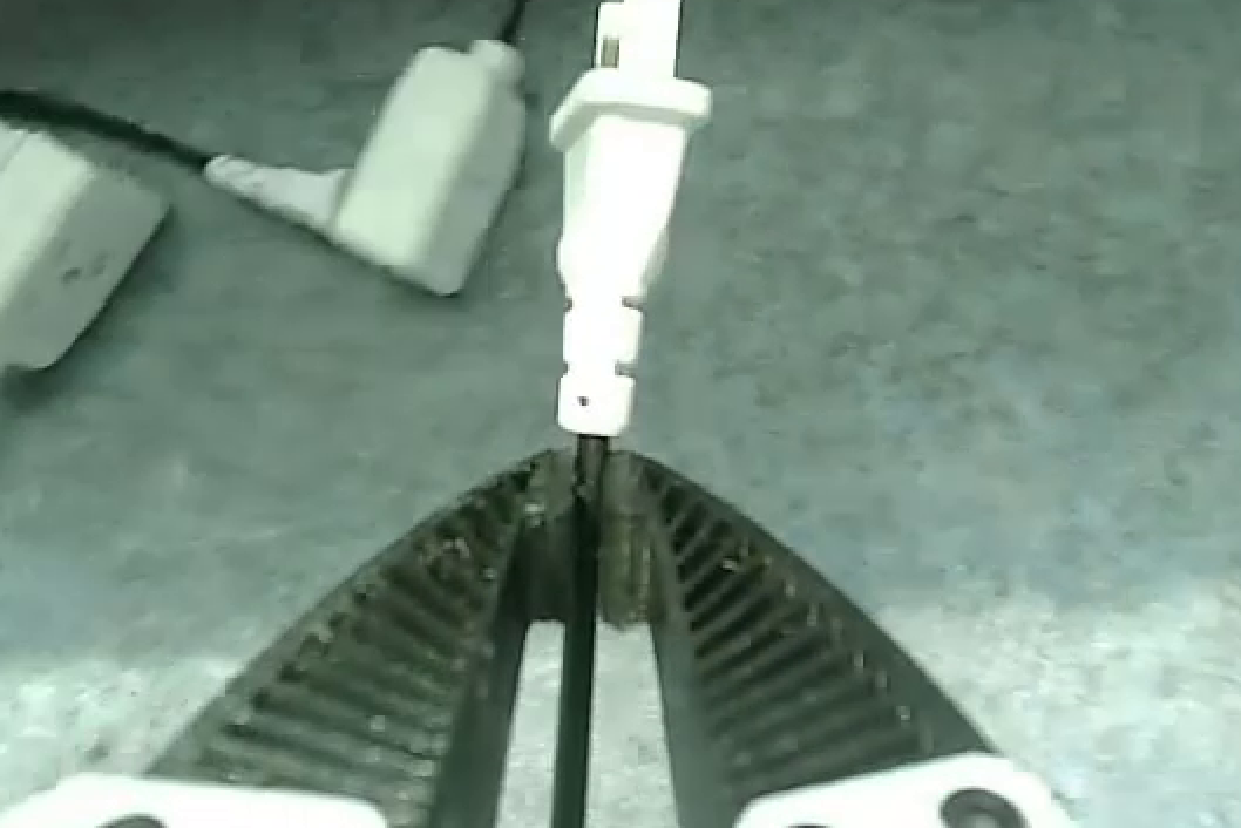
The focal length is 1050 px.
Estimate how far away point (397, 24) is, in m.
0.26
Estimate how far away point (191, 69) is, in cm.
25.8
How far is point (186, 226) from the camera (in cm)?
25.2
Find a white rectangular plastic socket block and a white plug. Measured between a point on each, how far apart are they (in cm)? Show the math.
White rectangular plastic socket block: at (57, 228), depth ≈ 22.5 cm
White plug: at (416, 205), depth ≈ 21.9 cm
Difference in the image plane ≈ 7.7 cm
Depth difference = 22.5 − 21.9 = 0.6 cm
Straight-line distance = √(difference in the image plane² + depth difference²) = √(7.7² + 0.6²) = 7.7 cm
